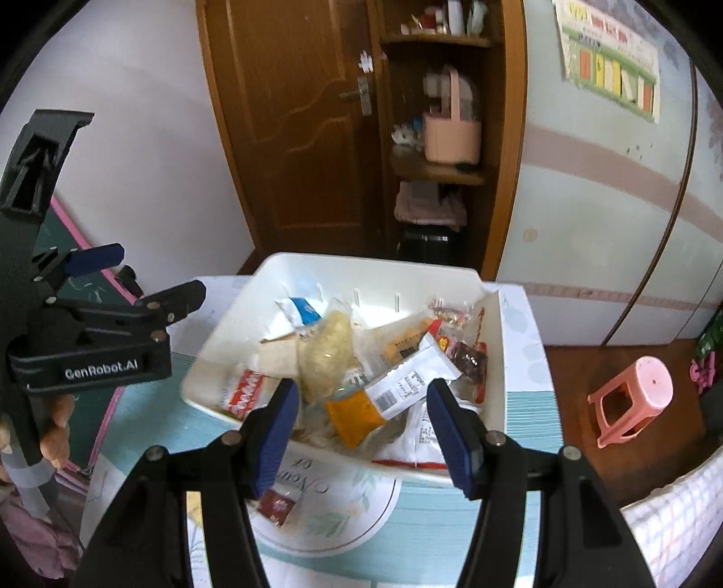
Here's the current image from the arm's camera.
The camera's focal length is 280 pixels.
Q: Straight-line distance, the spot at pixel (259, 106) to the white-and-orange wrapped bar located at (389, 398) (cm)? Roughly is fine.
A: Approx. 147 centimetres
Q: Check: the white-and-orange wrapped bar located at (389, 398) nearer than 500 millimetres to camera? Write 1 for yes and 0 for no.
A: 1
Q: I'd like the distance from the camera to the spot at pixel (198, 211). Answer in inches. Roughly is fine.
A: Approx. 44 inches
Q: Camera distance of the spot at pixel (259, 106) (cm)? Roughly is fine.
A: Approx. 104 centimetres
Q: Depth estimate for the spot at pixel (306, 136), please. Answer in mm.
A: Approx. 1158 millimetres
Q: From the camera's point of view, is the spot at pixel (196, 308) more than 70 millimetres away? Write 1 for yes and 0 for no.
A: 1
